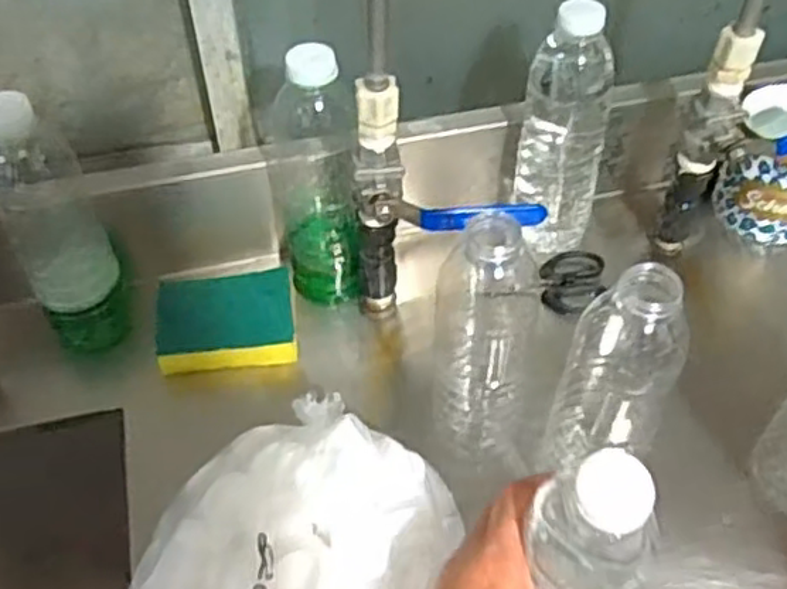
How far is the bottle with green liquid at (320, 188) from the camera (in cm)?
60.8
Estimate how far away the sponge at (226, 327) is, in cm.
62.8
